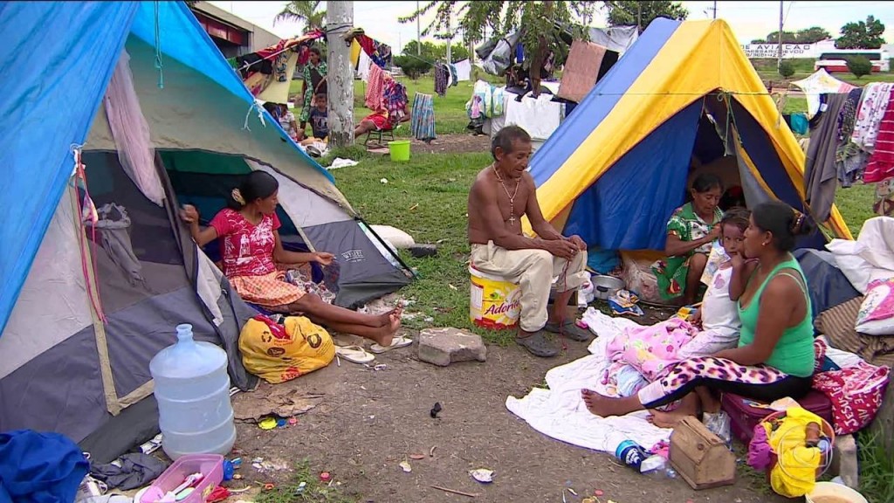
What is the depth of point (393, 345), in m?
4.35
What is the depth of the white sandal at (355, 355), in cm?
416.4
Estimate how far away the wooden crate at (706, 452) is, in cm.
296.7
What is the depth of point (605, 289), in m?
5.33
